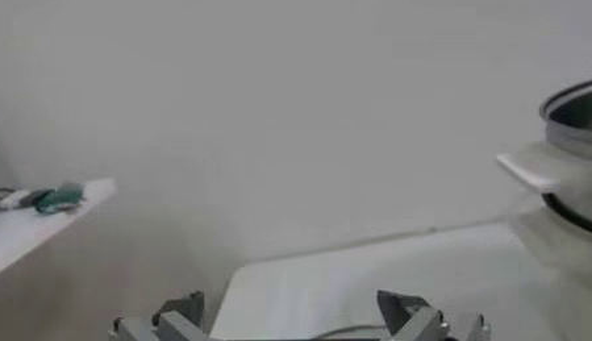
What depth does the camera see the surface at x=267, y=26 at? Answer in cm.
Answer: 62.6 centimeters
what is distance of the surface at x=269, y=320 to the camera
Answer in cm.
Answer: 54.5 centimeters
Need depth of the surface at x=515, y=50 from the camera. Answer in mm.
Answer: 612 millimeters
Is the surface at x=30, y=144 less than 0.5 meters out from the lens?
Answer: No
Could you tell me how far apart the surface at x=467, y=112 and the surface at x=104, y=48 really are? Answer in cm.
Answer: 54.4 centimeters
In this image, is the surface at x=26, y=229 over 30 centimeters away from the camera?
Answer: Yes
